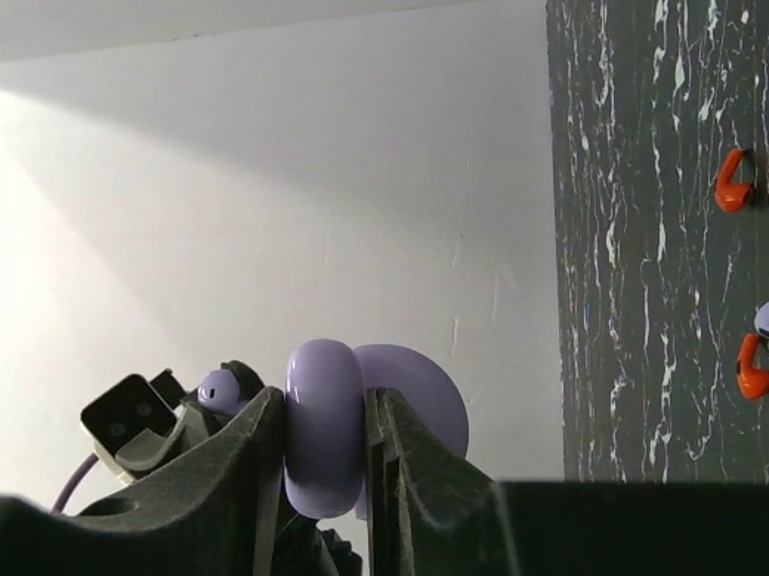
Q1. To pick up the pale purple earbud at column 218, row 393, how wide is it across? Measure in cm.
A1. 1.6 centimeters, roughly.

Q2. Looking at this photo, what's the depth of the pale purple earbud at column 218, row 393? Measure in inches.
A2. I'd say 8.3 inches.

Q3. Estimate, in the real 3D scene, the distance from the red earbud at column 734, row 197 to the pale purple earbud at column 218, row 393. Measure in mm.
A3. approx 266 millimeters

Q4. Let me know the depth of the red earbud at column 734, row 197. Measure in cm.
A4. Roughly 28.8 centimeters.

